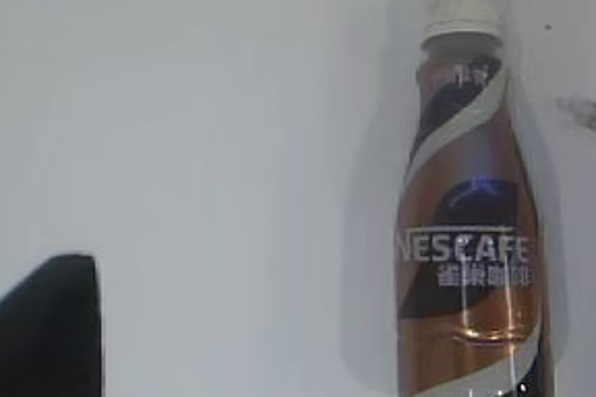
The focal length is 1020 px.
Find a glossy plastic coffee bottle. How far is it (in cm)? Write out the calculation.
Pixel: (472, 226)
Endpoints: (395, 229), (538, 226)
Size in pixels = sqrt((538 - 395)**2 + (229 - 226)**2) = 143 px
True size ~ 5.4 cm
Distance = focal length * true size / size in pixels = 1020 * 5.4 / 143 = 38.5 cm
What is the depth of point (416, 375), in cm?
37.0
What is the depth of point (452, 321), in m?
0.37
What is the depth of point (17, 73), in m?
0.44
